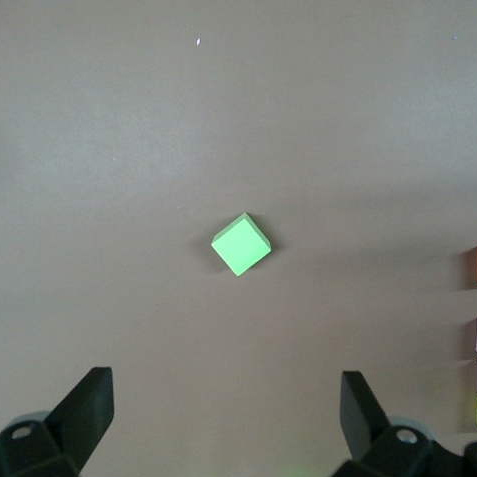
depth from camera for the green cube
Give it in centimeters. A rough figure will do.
It's 54 centimetres away.

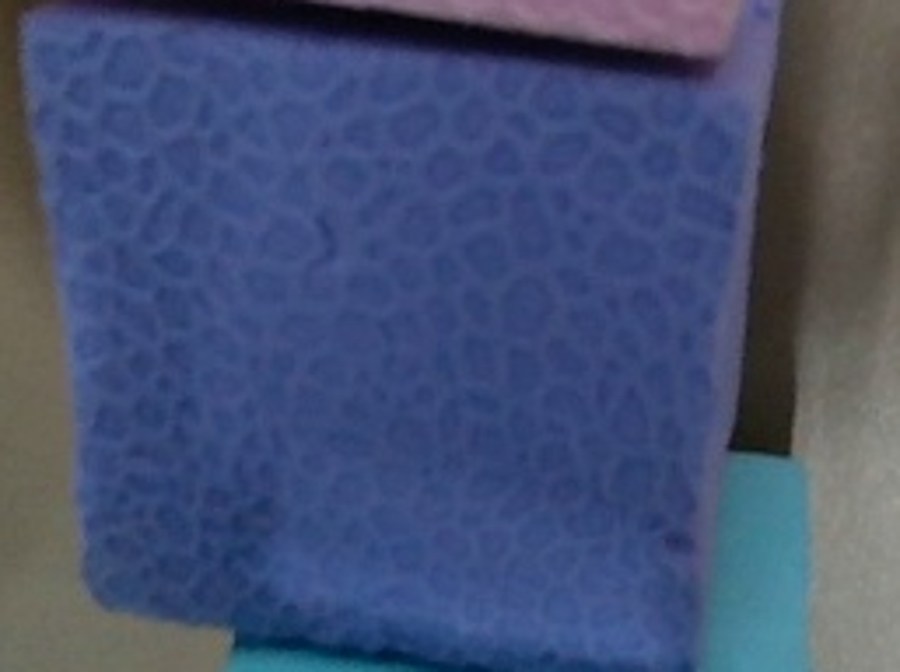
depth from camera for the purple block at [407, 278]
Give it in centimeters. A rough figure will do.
It's 11 centimetres away.

